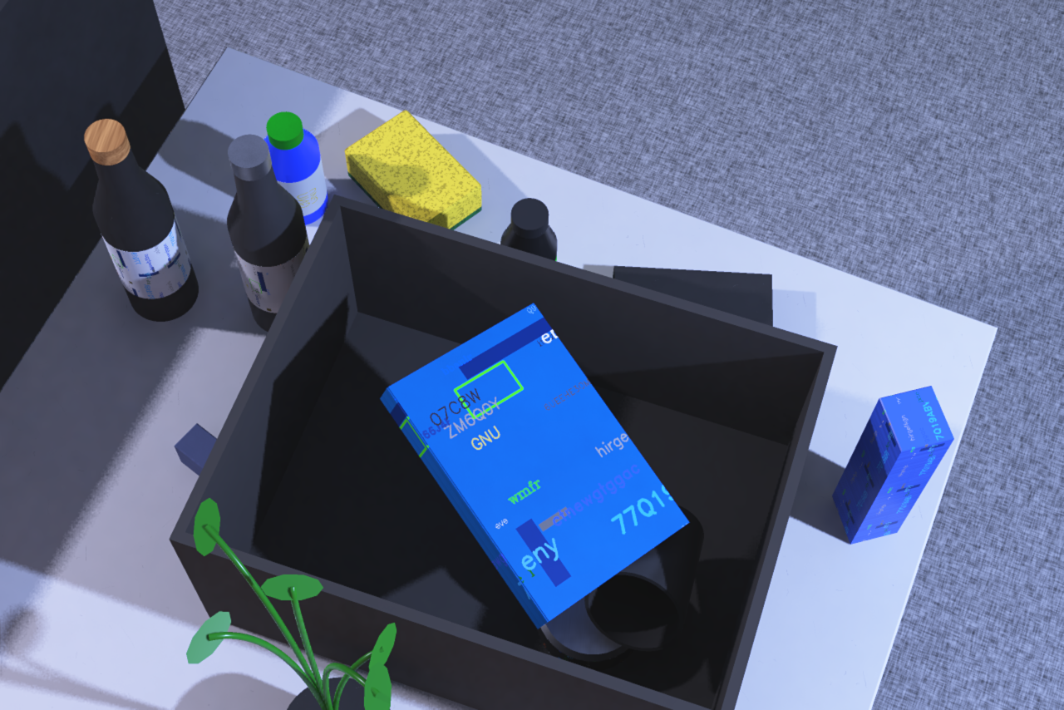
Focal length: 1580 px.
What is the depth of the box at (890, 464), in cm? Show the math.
Physical size ≈ 5.9 cm
Endpoints: (857, 444), (925, 486)
Apparent size = √((925 − 857)² + (486 − 444)²) = 80 px
Depth = focal length × physical size / apparent size = 1580 × 5.9 / 80 = 116.5 cm
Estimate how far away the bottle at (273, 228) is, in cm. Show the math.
Physical size ≈ 5.8 cm
Endpoints: (231, 240), (303, 220)
Apparent size = √((303 − 231)² + (240 − 220)²) = 75 px
Depth = focal length × physical size / apparent size = 1580 × 5.8 / 75 = 122.2 cm
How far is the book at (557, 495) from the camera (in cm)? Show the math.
Physical size ≈ 19.7 cm
Endpoints: (454, 349), (613, 575)
Apparent size = √((613 − 454)² + (575 − 349)²) = 276 px
Depth = focal length × physical size / apparent size = 1580 × 19.7 / 276 = 112.8 cm
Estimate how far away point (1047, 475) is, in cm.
225.0
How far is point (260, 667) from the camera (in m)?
1.22
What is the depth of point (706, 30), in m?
2.61
